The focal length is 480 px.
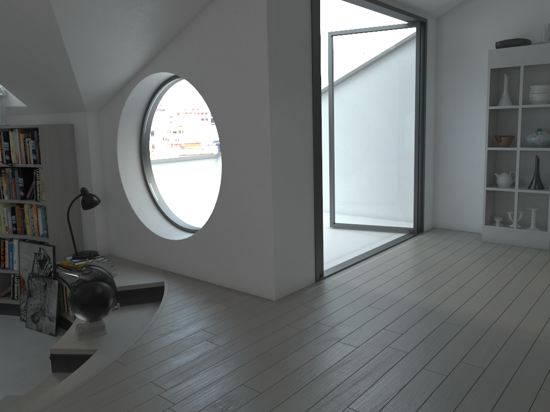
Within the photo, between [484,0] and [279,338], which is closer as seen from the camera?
[279,338]

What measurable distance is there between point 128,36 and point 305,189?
179 centimetres

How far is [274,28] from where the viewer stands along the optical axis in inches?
131

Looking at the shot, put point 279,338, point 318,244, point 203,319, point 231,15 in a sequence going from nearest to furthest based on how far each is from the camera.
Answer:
point 279,338, point 203,319, point 231,15, point 318,244

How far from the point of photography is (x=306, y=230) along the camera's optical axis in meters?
3.79

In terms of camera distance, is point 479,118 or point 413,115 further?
point 413,115

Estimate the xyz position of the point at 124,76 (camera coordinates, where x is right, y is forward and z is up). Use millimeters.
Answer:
(-1339, 4231, 1026)

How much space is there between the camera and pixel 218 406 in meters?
2.23

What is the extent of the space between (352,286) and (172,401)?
190 centimetres

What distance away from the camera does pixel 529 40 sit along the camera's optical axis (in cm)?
473

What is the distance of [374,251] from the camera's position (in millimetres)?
4748

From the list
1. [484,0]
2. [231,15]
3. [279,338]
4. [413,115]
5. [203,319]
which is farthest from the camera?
[413,115]

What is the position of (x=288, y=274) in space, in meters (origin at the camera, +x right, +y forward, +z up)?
(0.10, 3.65, -0.63)

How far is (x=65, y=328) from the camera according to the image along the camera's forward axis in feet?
15.7

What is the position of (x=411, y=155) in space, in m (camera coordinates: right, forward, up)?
(7.59, 26.44, 2.00)

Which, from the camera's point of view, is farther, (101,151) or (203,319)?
(101,151)

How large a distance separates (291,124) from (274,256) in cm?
99

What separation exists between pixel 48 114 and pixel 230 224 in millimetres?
2680

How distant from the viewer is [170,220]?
183 inches

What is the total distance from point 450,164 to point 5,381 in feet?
16.2

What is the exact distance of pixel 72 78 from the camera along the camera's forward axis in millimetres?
3988

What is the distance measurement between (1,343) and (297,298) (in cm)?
299

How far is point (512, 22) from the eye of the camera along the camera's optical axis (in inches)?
196
